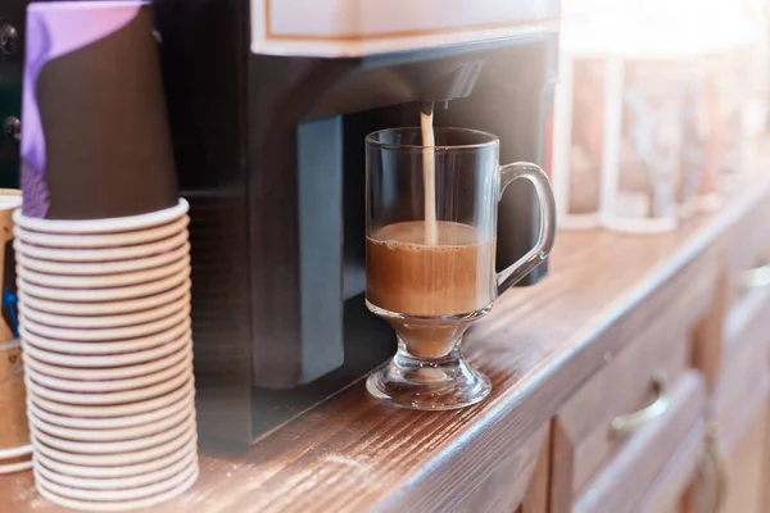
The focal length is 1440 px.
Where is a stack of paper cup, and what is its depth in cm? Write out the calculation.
Position in the image: (109, 357)
Edge pixels: (102, 221), (117, 508)
Span in pixels = √((117 − 102)² + (508 − 221)²) = 287 px
Real span ≈ 13.6 cm
Depth = focal length × real span ÷ span in pixels = 1440 × 13.6 ÷ 287 = 68.2 cm
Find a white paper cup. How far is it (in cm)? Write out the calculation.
Position in the image: (103, 223)
Edge pixels: (17, 225), (186, 213)
Span in pixels = √((186 − 17)² + (225 − 213)²) = 169 px
Real span ≈ 7.9 cm
Depth = focal length × real span ÷ span in pixels = 1440 × 7.9 ÷ 169 = 67.3 cm
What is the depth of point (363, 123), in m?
0.819
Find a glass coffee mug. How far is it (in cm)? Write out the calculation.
Position in the image: (438, 257)
Edge pixels: (425, 408), (451, 128)
Span in pixels = √((451 − 425)² + (408 − 128)²) = 281 px
Real span ≈ 15.5 cm
Depth = focal length × real span ÷ span in pixels = 1440 × 15.5 ÷ 281 = 79.4 cm
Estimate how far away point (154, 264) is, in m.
0.678
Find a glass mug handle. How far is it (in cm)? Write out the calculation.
Position in the image: (544, 221)
Edge pixels: (520, 280), (534, 164)
Span in pixels = √((534 − 520)² + (280 − 164)²) = 117 px
Real span ≈ 6.8 cm
Depth = focal length × real span ÷ span in pixels = 1440 × 6.8 ÷ 117 = 83.7 cm
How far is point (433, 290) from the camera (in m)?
0.788
